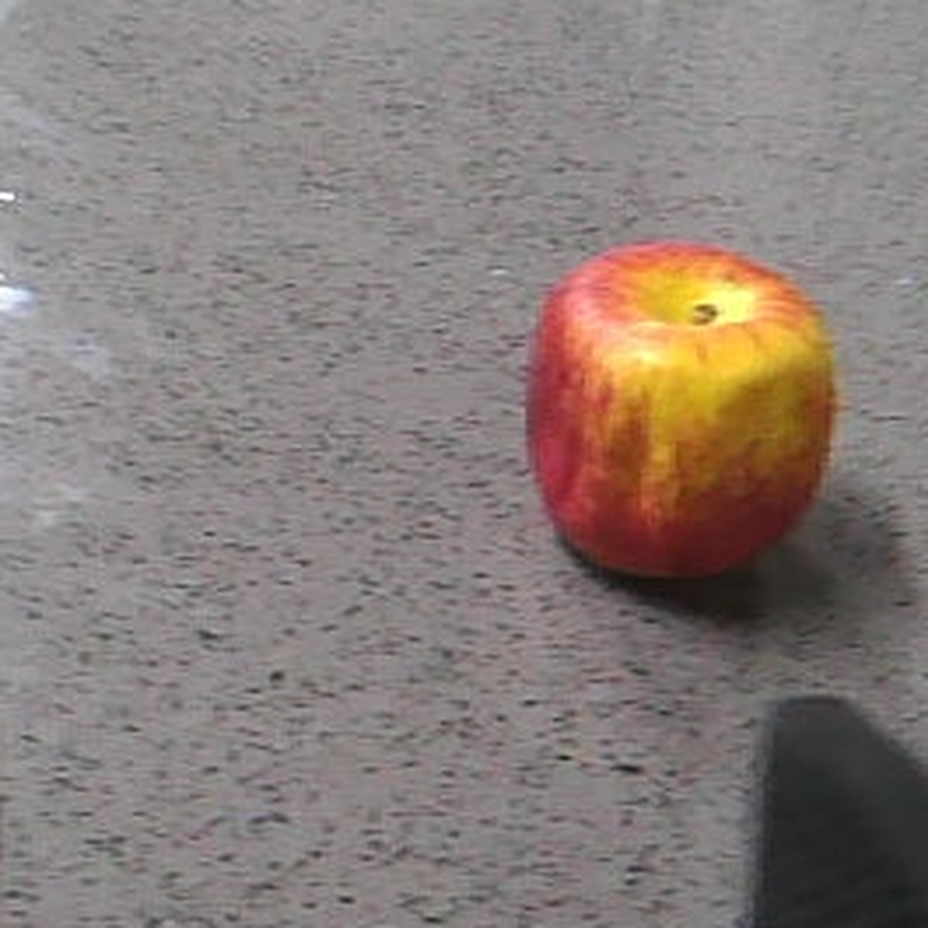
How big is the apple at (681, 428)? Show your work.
True span: about 7.8 cm
Endpoints: (681, 243), (681, 576)
Span in the image = 576 - 243 = 333 px
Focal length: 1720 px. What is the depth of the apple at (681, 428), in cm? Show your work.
Distance = focal length * true span / span in the image = 1720 * 7.8 / 333 = 40.3 cm
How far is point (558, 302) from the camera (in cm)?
39.5
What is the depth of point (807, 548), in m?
0.423
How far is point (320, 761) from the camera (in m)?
0.354
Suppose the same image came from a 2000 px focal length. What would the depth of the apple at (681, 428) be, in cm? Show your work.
Distance = focal length * true span / span in the image = 2000 * 7.8 / 333 = 46.8 cm
